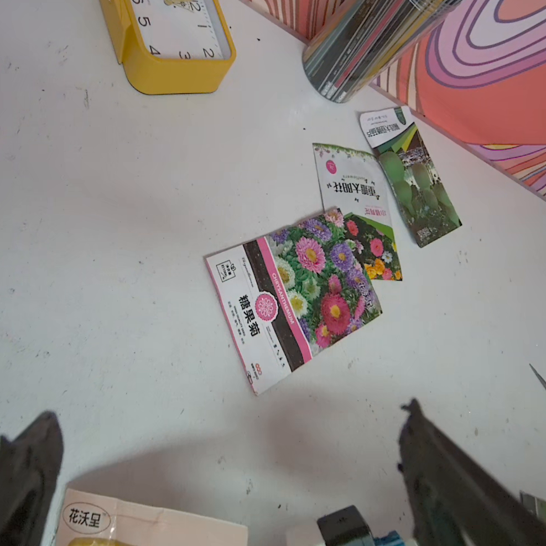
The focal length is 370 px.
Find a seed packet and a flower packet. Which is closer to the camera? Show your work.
Seed packet: pixel (351, 176), depth ≈ 43.7 cm
Flower packet: pixel (296, 294), depth ≈ 35.2 cm
Comparison: 35.2 < 43.7
Answer: flower packet
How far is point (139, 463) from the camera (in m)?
0.250
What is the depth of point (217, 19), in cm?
35.8
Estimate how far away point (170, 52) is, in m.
0.329
